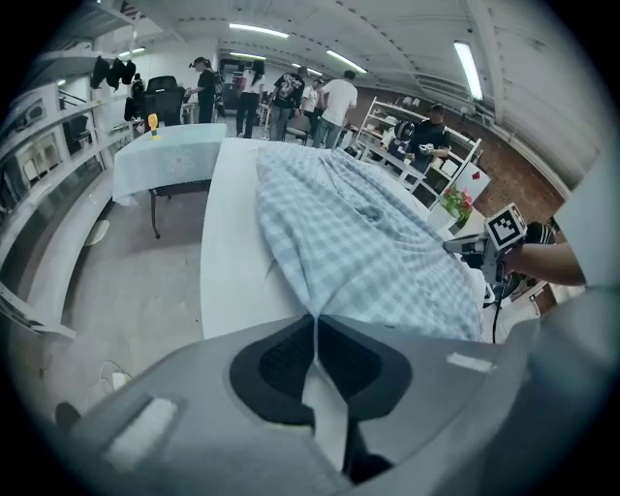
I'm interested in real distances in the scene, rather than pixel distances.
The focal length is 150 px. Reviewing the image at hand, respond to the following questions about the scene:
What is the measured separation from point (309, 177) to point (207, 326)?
26.3cm

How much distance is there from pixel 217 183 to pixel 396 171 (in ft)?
8.449

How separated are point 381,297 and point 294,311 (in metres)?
0.090

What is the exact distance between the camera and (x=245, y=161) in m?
0.277

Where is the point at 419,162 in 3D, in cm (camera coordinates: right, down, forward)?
(141.2, -106.4, 153.7)

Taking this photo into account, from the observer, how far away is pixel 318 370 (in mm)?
101

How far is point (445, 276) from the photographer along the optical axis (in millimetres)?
200

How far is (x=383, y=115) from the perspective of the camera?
117.11 inches

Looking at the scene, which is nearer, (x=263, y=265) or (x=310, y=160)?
(x=263, y=265)

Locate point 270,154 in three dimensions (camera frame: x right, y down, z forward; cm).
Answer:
(-10.4, -21.7, 32.1)

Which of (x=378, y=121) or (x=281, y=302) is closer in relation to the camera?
(x=281, y=302)

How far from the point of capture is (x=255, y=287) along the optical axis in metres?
0.122

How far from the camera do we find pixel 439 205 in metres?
0.345

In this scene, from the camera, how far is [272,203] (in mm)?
162

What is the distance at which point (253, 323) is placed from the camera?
10.2 cm

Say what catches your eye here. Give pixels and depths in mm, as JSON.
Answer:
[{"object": "shirt", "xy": [349, 242], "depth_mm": 165}]

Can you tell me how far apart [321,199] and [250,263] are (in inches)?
6.04

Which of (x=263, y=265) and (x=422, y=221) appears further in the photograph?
(x=422, y=221)
